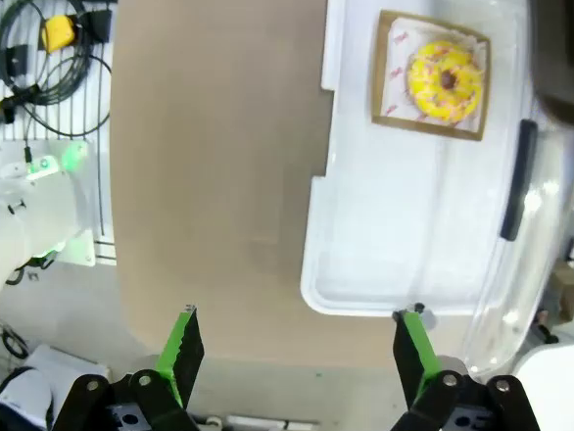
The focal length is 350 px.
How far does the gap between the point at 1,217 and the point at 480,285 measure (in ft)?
2.268

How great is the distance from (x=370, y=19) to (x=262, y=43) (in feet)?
0.417

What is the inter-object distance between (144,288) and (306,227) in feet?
0.801

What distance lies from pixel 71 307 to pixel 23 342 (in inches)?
21.76

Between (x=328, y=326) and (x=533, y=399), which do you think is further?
(x=533, y=399)

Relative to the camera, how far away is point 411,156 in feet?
1.331

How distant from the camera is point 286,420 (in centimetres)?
174.1

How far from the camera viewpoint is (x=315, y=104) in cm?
39.5

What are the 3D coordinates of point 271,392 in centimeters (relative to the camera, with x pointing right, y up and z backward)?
(-7.4, -90.2, -166.4)

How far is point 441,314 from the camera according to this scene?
0.455 meters

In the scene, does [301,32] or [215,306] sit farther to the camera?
[215,306]

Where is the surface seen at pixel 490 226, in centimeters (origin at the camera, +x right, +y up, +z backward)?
(28.1, -1.5, -43.7)

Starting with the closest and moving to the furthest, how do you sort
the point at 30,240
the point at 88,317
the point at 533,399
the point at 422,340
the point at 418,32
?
1. the point at 422,340
2. the point at 418,32
3. the point at 30,240
4. the point at 533,399
5. the point at 88,317

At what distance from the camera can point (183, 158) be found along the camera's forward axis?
1.357 ft

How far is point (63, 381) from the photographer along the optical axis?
1403mm

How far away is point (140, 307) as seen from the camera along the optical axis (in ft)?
1.577

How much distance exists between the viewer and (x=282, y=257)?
0.455 meters

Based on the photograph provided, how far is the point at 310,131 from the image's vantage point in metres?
0.405

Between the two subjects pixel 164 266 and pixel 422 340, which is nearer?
pixel 422 340

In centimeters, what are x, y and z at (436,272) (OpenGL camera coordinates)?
(20.4, -7.8, -45.2)

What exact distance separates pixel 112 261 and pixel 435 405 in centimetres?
65.6

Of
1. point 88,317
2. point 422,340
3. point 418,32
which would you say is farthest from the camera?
point 88,317

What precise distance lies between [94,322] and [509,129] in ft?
5.895
